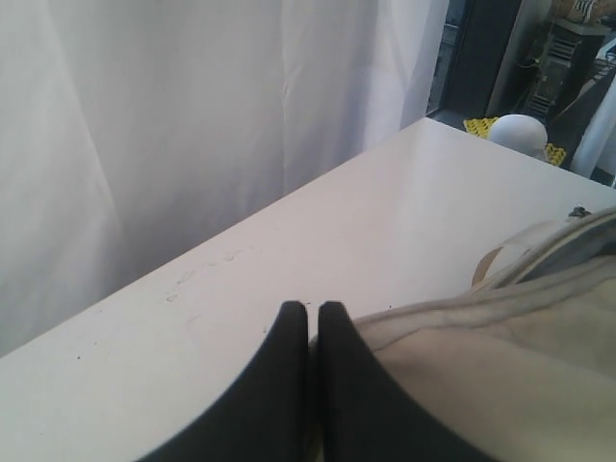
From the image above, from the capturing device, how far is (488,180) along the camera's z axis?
0.639 meters

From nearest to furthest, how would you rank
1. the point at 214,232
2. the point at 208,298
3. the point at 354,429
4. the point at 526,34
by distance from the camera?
the point at 354,429 < the point at 208,298 < the point at 214,232 < the point at 526,34

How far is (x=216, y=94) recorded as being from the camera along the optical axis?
50.5 cm

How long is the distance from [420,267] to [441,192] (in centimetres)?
15.4

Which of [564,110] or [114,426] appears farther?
[564,110]

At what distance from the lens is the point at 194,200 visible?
549 mm

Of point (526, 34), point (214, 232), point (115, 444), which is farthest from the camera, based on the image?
point (526, 34)

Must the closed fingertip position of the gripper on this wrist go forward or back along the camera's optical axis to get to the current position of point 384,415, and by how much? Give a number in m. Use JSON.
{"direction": "back", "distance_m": 0.049}

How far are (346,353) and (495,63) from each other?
2777mm

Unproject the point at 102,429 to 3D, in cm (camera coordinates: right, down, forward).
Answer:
(-14.2, 15.3, 33.2)

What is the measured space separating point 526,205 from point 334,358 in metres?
0.570

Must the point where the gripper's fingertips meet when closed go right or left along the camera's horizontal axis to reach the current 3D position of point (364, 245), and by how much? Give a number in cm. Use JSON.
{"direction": "right", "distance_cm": 6.0}

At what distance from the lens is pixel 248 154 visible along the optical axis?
1.917 feet

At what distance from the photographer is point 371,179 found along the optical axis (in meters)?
0.628

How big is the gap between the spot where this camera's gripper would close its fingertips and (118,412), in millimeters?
285

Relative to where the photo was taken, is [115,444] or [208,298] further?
[208,298]

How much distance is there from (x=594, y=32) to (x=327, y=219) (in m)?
2.788

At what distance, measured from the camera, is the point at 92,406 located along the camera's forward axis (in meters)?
0.345

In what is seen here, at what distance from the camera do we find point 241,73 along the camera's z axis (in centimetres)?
51.9

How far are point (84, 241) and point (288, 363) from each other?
0.435 meters

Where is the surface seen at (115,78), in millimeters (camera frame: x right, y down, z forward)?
(-167, -114, 416)

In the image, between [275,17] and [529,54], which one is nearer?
[275,17]

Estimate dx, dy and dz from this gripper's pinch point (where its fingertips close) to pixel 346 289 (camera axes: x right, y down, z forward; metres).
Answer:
(0.037, 0.045, 0.335)

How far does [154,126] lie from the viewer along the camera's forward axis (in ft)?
1.525

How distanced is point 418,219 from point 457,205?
0.064 metres

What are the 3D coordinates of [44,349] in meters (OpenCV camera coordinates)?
(-0.211, 0.113, 0.384)

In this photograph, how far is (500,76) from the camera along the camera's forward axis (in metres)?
2.607
